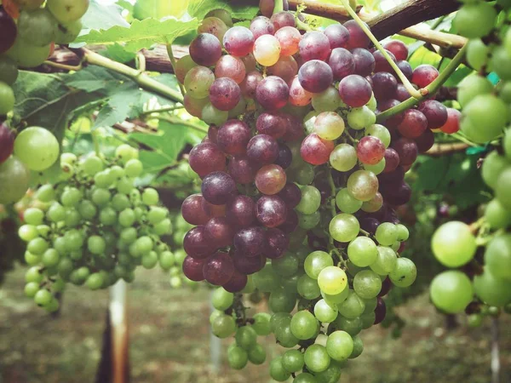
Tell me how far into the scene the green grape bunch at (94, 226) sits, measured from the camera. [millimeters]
654 mm.

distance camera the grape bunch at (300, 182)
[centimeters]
43.0 cm.

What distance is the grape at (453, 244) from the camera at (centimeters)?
30.6 cm.

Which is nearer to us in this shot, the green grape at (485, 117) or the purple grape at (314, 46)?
The green grape.

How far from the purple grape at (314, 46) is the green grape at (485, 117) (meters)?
0.126 m.

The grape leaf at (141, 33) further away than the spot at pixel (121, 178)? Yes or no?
No.

